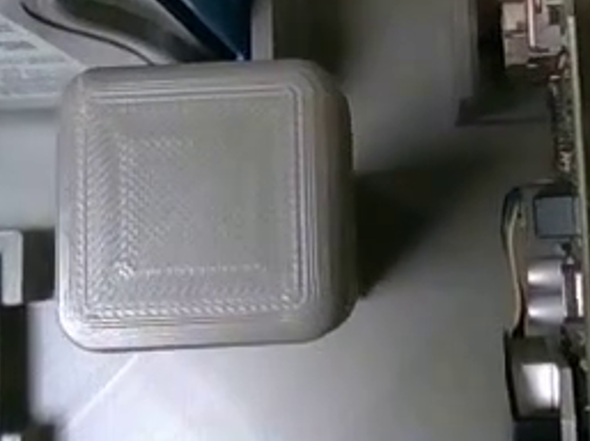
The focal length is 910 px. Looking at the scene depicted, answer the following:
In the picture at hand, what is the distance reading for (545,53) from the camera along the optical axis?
0.495ft

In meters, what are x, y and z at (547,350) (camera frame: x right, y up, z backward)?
(0.043, -0.022, -0.153)

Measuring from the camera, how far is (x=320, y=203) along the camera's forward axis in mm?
90

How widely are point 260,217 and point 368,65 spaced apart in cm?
15.0

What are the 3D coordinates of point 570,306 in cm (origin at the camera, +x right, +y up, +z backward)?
(4.6, -1.5, -14.8)

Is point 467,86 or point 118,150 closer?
point 118,150

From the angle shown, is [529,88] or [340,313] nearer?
[340,313]

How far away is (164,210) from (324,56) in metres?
0.150

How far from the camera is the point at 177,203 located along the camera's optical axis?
0.302 ft

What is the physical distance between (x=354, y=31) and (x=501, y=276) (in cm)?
7.4

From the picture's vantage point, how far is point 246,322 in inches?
3.60

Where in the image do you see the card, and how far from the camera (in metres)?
(554,249), 0.151 metres

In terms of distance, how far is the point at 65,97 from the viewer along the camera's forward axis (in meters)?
0.097

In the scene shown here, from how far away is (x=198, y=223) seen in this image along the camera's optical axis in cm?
9.2

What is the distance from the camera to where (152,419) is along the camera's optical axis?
0.775 feet

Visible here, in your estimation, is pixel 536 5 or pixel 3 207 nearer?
pixel 536 5

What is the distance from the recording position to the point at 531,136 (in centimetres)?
22.5
